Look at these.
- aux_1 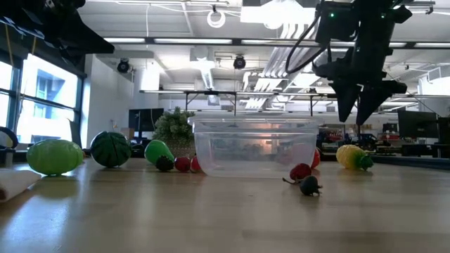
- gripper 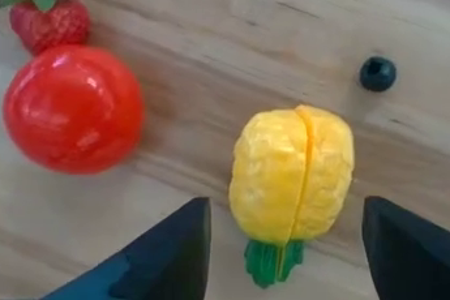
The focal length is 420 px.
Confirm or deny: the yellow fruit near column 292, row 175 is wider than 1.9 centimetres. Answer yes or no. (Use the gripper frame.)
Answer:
Yes
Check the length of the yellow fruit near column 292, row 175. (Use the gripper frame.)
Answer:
7.5 centimetres
